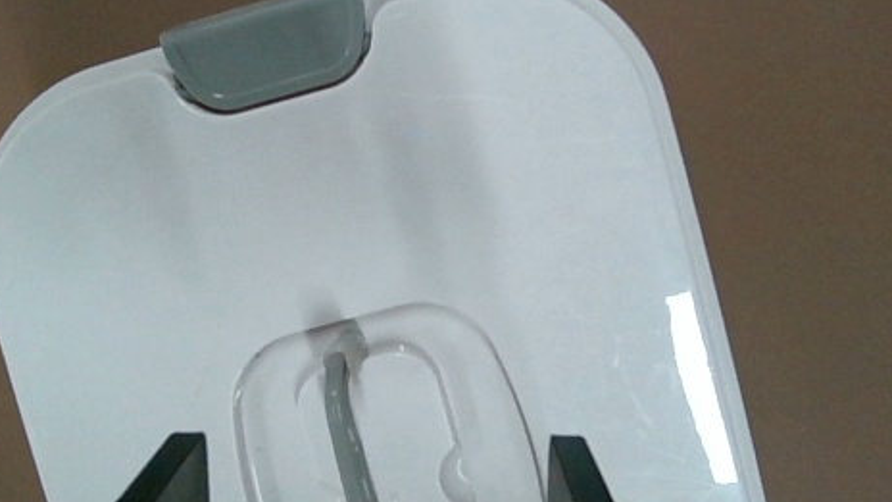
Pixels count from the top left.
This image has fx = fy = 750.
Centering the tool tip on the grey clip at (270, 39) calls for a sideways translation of 37 mm left.
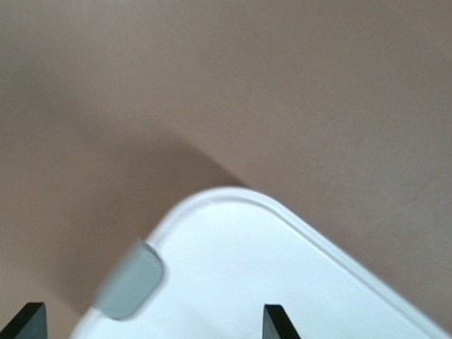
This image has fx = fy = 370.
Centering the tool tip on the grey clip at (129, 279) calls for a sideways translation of 26 mm left.
